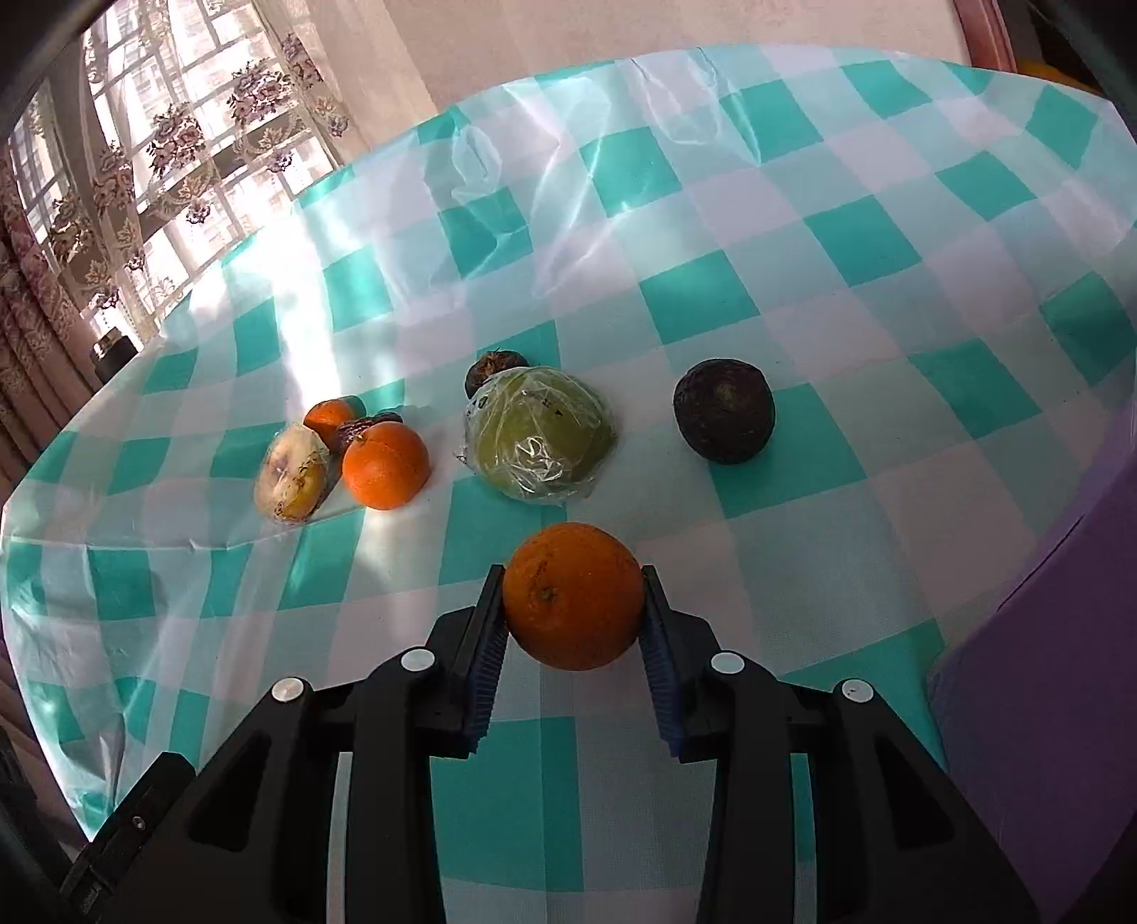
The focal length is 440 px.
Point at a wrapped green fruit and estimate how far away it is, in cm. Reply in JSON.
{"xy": [541, 434], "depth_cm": 16.3}
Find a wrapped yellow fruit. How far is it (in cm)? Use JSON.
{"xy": [290, 475], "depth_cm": 21.6}
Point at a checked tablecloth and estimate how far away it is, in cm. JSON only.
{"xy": [711, 214], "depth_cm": 23.1}
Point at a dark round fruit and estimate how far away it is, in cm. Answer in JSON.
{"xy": [723, 411], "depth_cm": 14.6}
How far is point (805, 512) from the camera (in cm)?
13.2
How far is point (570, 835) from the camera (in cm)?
9.0
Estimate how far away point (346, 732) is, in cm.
6.2
